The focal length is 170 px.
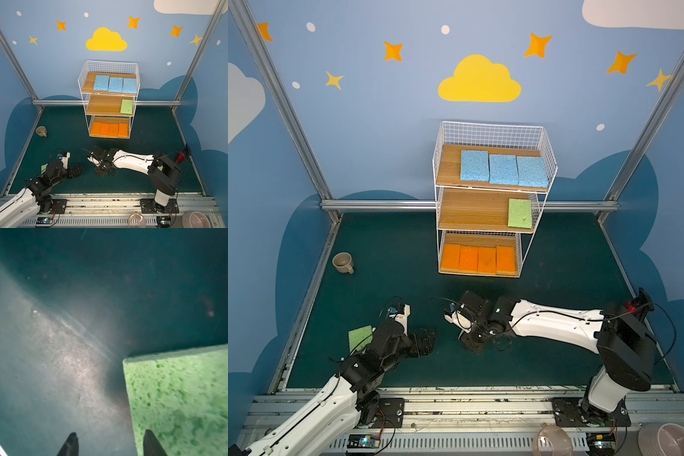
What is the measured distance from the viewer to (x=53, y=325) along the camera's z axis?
13.1 centimetres

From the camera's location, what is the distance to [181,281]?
4.62 inches

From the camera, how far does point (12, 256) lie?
4.97 inches

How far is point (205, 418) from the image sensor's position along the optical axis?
108mm

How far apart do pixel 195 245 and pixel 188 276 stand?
0.018 m

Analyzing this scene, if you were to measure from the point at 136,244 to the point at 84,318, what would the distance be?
5.9 cm

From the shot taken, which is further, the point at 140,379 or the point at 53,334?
the point at 53,334

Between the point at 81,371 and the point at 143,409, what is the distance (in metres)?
0.054

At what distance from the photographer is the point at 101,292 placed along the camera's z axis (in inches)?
4.87

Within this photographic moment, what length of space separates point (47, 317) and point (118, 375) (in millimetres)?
68

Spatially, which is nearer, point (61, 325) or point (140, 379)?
point (140, 379)

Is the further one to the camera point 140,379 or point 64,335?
point 64,335

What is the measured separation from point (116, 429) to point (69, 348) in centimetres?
7.1

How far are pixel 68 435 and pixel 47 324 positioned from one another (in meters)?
0.088

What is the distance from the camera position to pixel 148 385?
109 millimetres

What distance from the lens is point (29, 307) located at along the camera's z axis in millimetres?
131

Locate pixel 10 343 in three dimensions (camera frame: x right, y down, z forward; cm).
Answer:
(-8.4, 0.1, 13.7)

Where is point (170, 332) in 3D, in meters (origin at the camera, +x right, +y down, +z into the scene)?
(0.039, -0.006, 0.123)

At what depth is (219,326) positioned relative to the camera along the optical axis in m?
0.119

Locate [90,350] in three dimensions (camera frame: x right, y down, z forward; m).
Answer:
(-0.018, 0.006, 0.131)

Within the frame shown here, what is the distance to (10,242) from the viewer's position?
12.5cm
